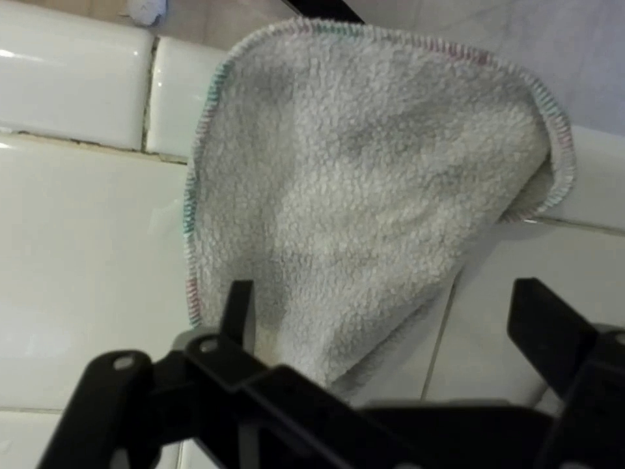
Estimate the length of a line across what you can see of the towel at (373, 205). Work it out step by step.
True size ≈ 11.2 cm
Edges: (198, 125), (469, 249)
Size in the image = √((469 - 198)² + (249 - 125)²) = 298 px
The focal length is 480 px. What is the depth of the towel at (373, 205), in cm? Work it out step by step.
Depth = focal length × true size / size in the image = 480 × 11.2 / 298 = 18.0 cm
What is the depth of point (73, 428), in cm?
8.7
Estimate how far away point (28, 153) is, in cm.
17.0
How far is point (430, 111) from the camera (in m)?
0.174
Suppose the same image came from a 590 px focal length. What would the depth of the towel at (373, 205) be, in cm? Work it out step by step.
Depth = focal length × true size / size in the image = 590 × 11.2 / 298 = 22.2 cm
